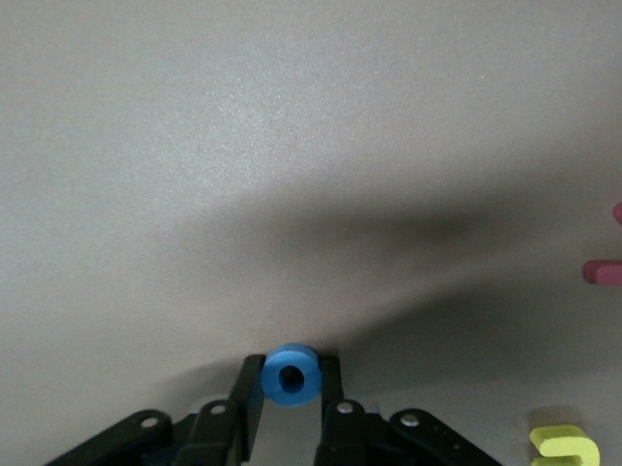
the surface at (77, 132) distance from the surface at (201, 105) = 4.9 centimeters
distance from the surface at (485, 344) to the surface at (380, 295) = 4.8 centimeters
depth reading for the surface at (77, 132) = 14.3 centimeters
